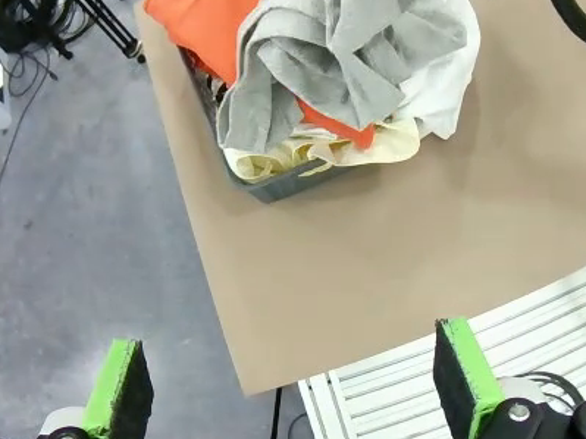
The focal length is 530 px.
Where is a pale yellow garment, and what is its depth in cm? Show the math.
Position in the image: (395, 144)
Endpoints: (228, 160), (418, 133)
Span in the image = sqrt((418 - 228)^2 + (160 - 133)^2) = 192 px
Real span ≈ 19.7 cm
Distance = focal length * real span / span in the image = 530 * 19.7 / 192 = 54.4 cm
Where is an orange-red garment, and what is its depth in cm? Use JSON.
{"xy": [200, 5], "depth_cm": 54.5}
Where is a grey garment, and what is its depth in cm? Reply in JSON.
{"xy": [337, 31], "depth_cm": 33.5}
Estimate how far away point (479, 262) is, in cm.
61.9
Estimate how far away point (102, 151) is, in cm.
169.9
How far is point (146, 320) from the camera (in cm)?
154.5
